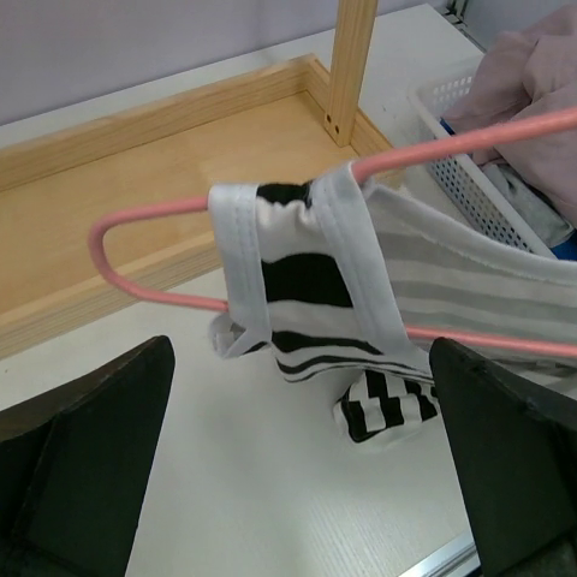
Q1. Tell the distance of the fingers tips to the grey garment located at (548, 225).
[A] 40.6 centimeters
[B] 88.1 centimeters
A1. [A]

